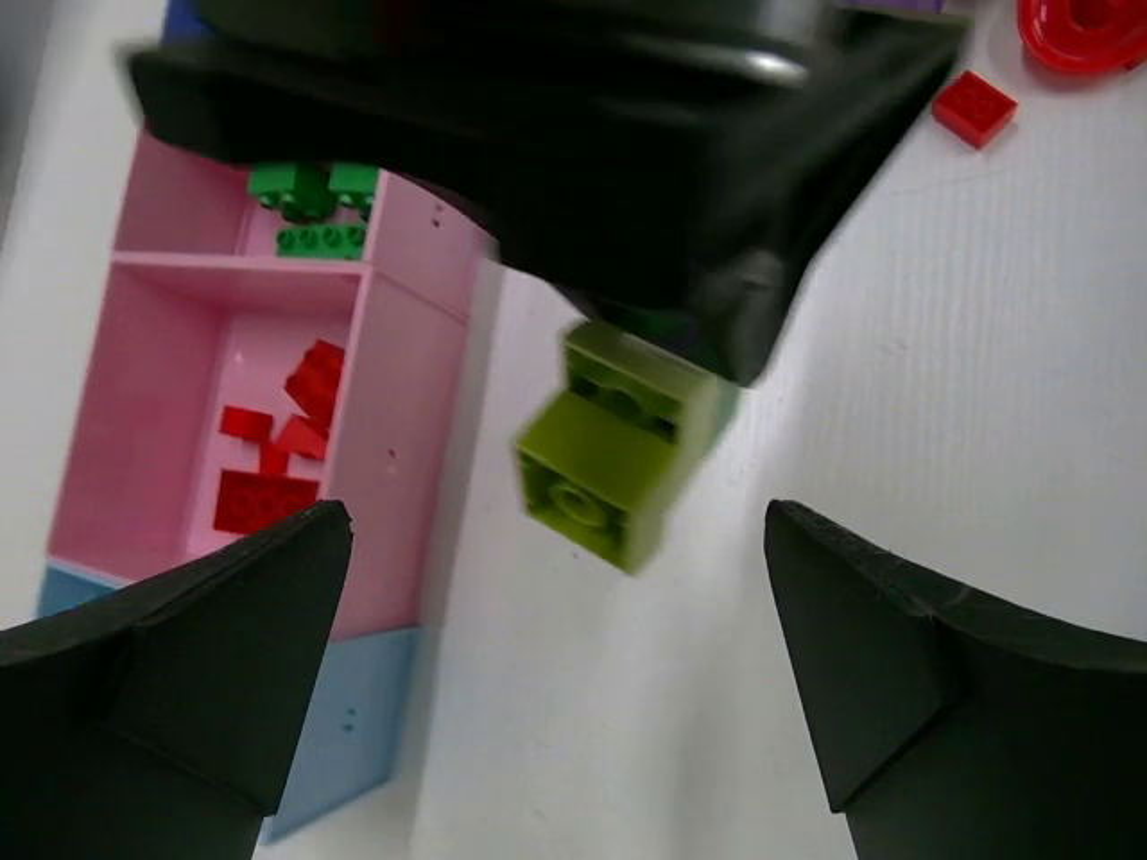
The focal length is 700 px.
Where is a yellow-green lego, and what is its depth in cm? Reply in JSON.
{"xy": [606, 457], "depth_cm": 14.9}
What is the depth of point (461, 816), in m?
0.309
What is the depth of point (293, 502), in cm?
33.7
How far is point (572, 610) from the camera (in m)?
0.302
